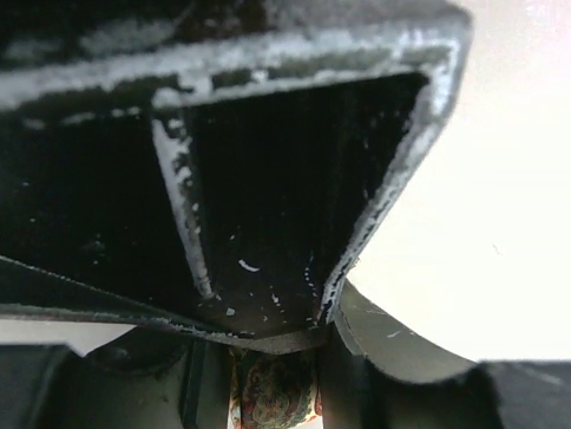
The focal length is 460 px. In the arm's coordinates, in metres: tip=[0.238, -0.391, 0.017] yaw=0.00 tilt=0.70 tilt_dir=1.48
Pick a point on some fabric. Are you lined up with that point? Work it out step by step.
Fabric: pixel (274, 388)
Going straight down, the gripper lands at: (274, 268)
Offset right in the picture ≈ -0.003 m
Offset up in the picture ≈ -0.020 m
Picture right, in the arm's axes = (cos(yaw), sin(yaw)) = (cos(0.00), sin(0.00)) = (1.000, 0.000)
Picture up, in the arm's axes = (-sin(yaw), cos(yaw)) = (0.000, 1.000)
Move = offset right × picture right + offset up × picture up = -0.003 × (1.000, 0.000) + (-0.020) × (0.000, 1.000) = (-0.003, -0.020) m
Target = tip + move = (0.238, -0.391) + (-0.003, -0.020) = (0.235, -0.411) m
Distance to move = √((-0.003)² + (-0.020)²) = 0.02022 m
Lined up (within 0.02 m)? 0.02022 ≥ 0.02, so no
